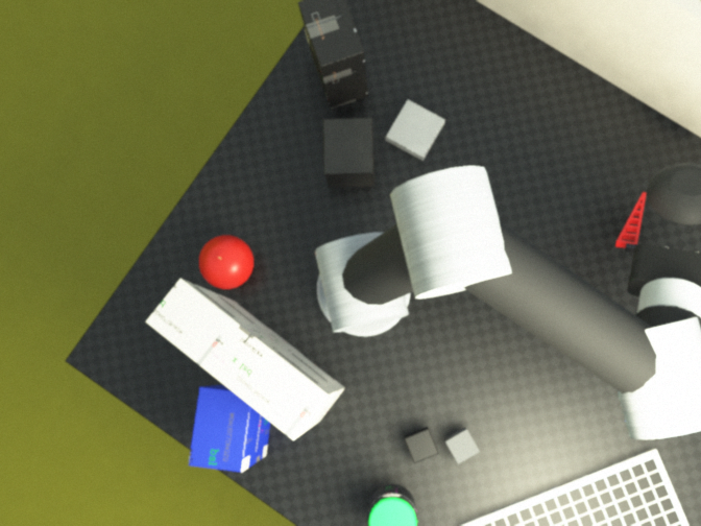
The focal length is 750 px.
the point at <179, 301> → the block near <420, 445> length	41.7cm
depth to the point at <610, 244>	111.8cm
the point at <179, 301> range from camera	84.3cm
Distance (the box near <415, 129>, the cube near <461, 445>)	46.8cm
depth reading for the point at <408, 440>	105.9cm
